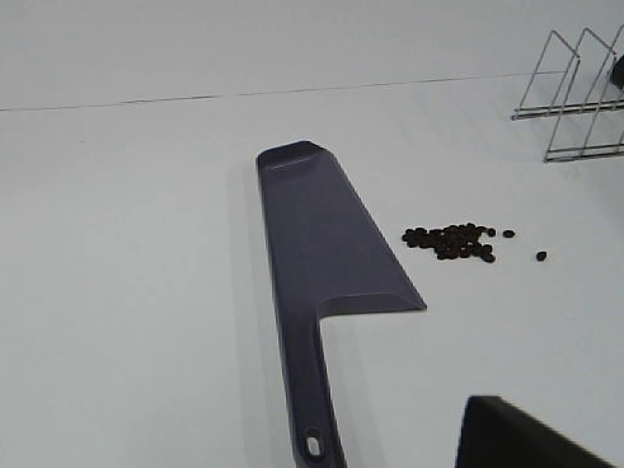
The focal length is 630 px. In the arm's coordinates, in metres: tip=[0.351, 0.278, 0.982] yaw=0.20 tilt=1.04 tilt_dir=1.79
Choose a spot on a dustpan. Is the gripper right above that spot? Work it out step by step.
Dustpan: at (323, 254)
Going straight down, the gripper lands: below the image
Offset right in the image ≈ 0.082 m
Offset up in the image ≈ 0.295 m
Image right, in the arm's axes = (cos(yaw), sin(yaw)) = (cos(0.20), sin(0.20)) = (0.980, 0.199)
Image up, in the arm's axes = (-sin(yaw), cos(yaw)) = (-0.199, 0.980)
Move = offset right × image right + offset up × image up = 0.082 × (0.980, 0.199) + 0.295 × (-0.199, 0.980) = (0.022, 0.305) m
Target = tip + move = (0.351, 0.278) + (0.022, 0.305) = (0.373, 0.583) m
Length of the move = √(0.022² + 0.305²) = 0.306 m
Lined up (within 0.02 m)? 0.306 ≥ 0.02, so no
